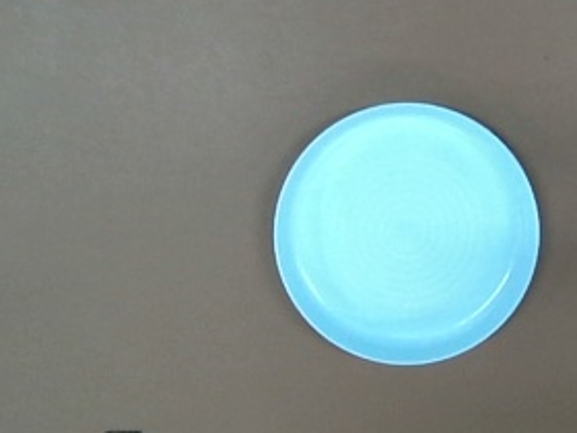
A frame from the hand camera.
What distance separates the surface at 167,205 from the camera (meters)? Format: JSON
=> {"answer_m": 0.595}
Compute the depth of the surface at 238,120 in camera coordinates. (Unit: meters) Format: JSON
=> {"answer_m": 0.578}
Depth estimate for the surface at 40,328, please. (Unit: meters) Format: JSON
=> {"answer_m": 0.622}
